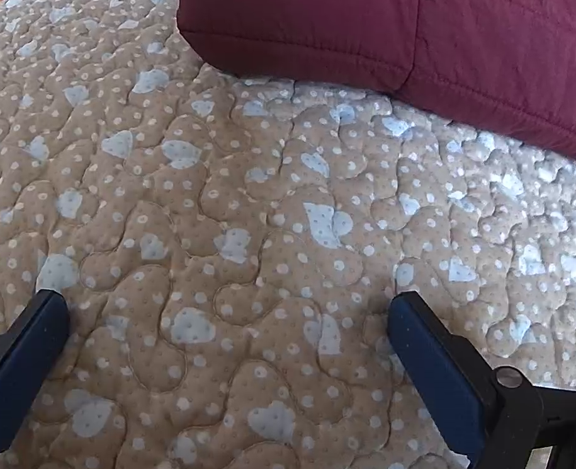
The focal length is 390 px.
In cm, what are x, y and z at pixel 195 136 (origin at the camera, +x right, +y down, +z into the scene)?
(-3.6, -3.8, 14.5)

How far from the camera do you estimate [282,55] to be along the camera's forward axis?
0.143 metres

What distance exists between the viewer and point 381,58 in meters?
0.137

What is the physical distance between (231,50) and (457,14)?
94 mm

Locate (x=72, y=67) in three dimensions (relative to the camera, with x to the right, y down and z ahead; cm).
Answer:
(-10.5, -8.1, 15.6)

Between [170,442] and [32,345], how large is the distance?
4.3cm

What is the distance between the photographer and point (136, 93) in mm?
152

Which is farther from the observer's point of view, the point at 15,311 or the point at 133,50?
the point at 133,50

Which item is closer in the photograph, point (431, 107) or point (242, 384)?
point (242, 384)

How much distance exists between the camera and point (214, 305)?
11.3 centimetres

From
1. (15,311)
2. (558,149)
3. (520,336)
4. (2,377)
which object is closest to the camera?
(2,377)

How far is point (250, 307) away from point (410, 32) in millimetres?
114

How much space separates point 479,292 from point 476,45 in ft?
0.306

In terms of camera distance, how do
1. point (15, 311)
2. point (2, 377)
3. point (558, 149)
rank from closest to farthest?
point (2, 377), point (15, 311), point (558, 149)

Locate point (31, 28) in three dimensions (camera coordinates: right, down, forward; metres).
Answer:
(-0.152, -0.121, 0.169)

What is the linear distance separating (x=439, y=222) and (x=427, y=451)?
8.3 centimetres

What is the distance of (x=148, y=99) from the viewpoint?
0.498ft

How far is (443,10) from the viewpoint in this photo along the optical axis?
12.2 centimetres

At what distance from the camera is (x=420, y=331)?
0.312 ft

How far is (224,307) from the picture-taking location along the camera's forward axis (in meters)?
0.113

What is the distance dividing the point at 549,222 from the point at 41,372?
0.661 ft

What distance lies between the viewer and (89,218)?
120 mm

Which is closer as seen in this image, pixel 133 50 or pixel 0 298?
pixel 0 298
